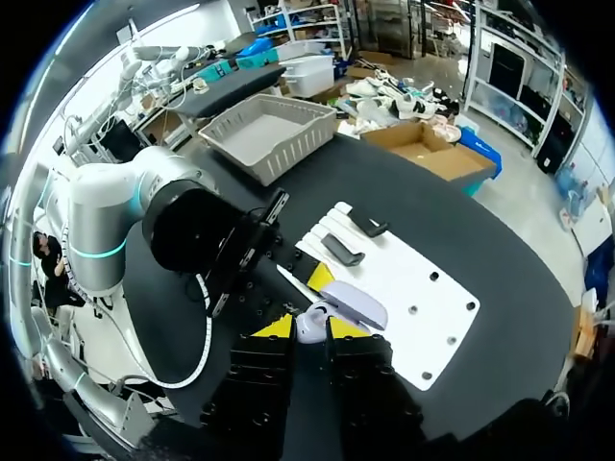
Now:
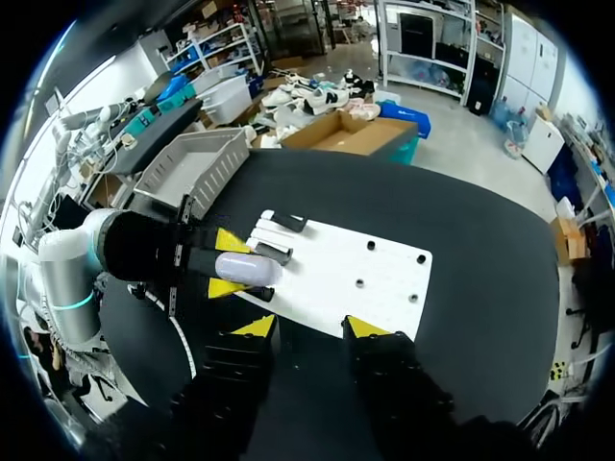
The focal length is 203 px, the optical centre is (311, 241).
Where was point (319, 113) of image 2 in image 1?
[404, 118]
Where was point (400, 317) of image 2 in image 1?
[433, 354]
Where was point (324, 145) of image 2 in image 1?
[402, 153]
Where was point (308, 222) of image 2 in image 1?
[386, 232]
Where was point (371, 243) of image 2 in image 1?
[435, 274]
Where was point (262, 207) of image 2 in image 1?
[338, 198]
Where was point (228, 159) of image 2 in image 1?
[312, 136]
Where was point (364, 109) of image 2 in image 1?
[447, 129]
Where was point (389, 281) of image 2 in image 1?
[438, 317]
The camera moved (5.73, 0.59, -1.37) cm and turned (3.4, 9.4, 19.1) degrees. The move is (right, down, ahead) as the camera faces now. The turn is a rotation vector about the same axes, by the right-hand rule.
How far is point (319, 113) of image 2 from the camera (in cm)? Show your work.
Match in image 1: (404, 118)
Lens distortion: too large to triangulate
Estimated depth ≈ 76.3 cm
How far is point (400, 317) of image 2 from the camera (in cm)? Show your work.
Match in image 1: (433, 354)
Lens distortion: too large to triangulate
Estimated depth ≈ 24.3 cm
